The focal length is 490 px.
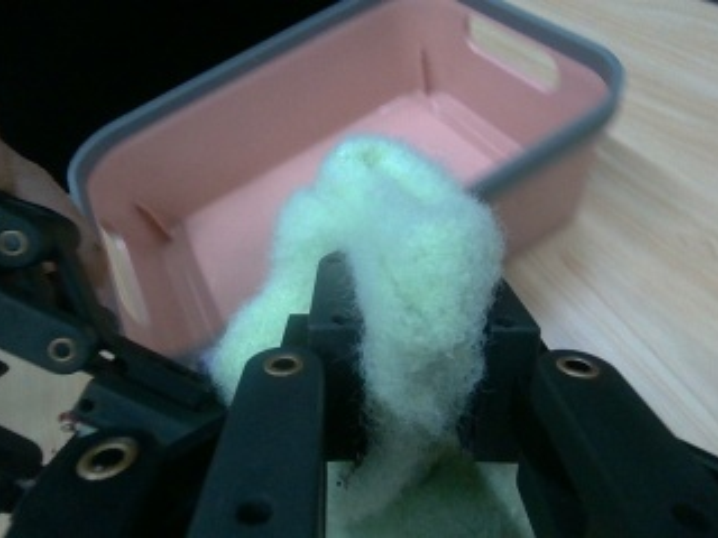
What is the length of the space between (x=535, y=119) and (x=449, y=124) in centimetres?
7.1

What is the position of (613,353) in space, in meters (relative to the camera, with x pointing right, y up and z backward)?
(0.126, -0.042, -0.242)

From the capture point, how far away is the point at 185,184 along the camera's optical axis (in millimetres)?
340

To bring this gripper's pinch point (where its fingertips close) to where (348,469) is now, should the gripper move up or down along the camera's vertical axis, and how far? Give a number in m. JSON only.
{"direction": "down", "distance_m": 0.029}

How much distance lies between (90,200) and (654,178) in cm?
33.4

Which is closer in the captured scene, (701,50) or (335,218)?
(335,218)

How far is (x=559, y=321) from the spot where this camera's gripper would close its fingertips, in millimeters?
176

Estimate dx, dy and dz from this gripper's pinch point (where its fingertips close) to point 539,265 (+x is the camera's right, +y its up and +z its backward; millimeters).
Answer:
(95, 8, -166)

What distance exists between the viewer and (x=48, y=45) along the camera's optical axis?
1.221 feet

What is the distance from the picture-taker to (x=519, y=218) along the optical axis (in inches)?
9.90

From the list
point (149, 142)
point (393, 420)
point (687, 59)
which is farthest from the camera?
point (687, 59)

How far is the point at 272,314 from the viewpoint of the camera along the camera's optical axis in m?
0.091

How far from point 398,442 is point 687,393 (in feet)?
0.671

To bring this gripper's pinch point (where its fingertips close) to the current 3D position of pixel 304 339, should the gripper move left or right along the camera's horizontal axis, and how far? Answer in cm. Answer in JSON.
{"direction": "left", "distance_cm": 1.7}

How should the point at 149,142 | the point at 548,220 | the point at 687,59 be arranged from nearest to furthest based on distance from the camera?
1. the point at 548,220
2. the point at 149,142
3. the point at 687,59

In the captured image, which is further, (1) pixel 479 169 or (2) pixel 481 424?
(1) pixel 479 169

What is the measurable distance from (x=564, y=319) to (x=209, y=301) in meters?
0.211

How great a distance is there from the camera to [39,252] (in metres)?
0.091

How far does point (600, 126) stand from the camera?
0.712ft

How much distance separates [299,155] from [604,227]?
21.5 centimetres

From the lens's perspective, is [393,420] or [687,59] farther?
[687,59]

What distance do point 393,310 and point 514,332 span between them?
1.9 cm

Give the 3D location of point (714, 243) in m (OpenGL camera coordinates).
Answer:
(0.192, 0.014, -0.263)

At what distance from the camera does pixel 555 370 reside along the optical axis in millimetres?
71

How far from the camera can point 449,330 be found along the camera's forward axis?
0.244 ft

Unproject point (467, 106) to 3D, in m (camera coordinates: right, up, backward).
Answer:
(0.080, 0.119, -0.358)

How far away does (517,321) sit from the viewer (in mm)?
78
